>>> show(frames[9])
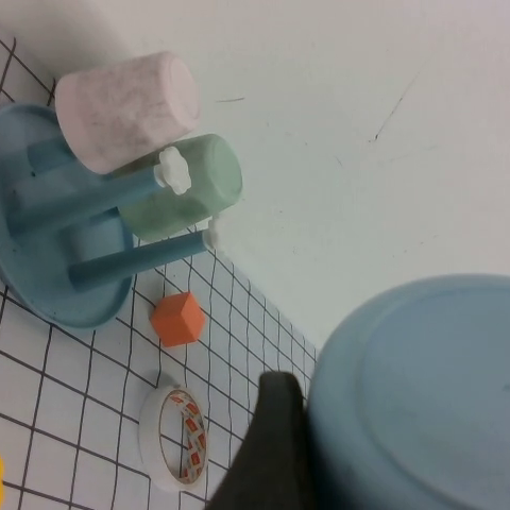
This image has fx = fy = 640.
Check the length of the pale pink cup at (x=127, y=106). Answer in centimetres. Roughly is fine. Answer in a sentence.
It comes to about 10 cm.
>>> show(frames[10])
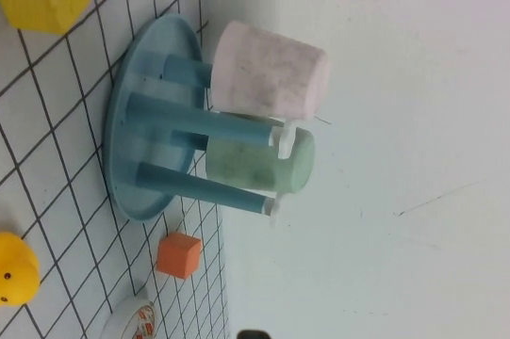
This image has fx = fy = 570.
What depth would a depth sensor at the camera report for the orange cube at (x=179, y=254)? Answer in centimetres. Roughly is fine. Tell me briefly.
62 cm.
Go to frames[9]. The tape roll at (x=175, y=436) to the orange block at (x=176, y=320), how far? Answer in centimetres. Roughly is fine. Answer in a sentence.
That's roughly 11 cm.
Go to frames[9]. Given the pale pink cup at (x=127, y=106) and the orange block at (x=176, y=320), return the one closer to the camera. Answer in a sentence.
It looks like the pale pink cup is nearer.
